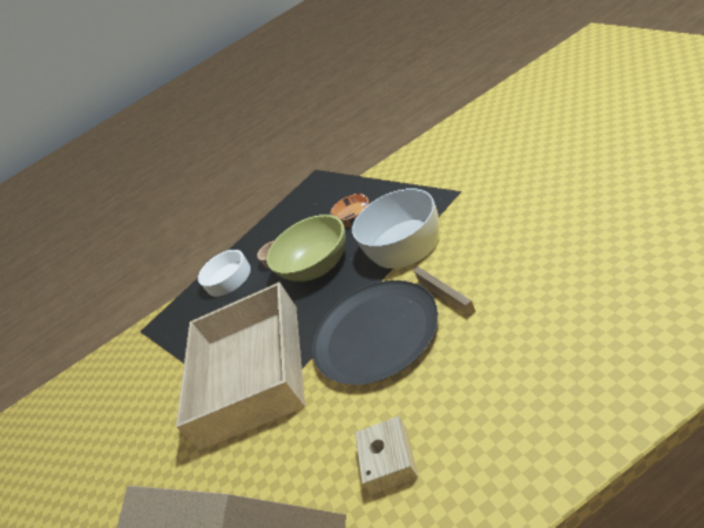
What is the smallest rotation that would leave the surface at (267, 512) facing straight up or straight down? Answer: roughly 90°
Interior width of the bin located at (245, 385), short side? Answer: roughly 5.4 inches
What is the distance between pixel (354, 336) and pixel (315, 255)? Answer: roughly 8.3 inches
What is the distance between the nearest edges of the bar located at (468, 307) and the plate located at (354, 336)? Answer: roughly 0.3 inches
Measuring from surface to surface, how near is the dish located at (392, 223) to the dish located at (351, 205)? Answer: roughly 2.0 inches
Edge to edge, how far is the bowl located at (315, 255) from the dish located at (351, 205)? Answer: roughly 1.0 inches
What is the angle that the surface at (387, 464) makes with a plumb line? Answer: roughly 90°
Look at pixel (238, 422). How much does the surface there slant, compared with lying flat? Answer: roughly 90°
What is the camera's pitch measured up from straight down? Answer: roughly 55°
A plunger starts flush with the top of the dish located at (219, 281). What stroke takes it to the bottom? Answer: roughly 1.0 inches
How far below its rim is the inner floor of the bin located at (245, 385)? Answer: roughly 1.9 inches
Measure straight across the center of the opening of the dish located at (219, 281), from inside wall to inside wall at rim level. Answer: roughly 3.1 inches
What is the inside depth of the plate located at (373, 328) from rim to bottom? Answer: roughly 0.4 inches
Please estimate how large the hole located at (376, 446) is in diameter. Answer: roughly 0.7 inches
